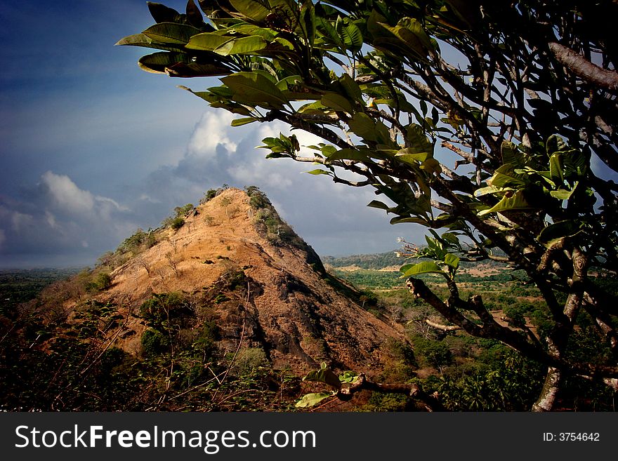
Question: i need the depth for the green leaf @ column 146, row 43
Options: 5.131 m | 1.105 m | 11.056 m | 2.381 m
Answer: 1.105 m

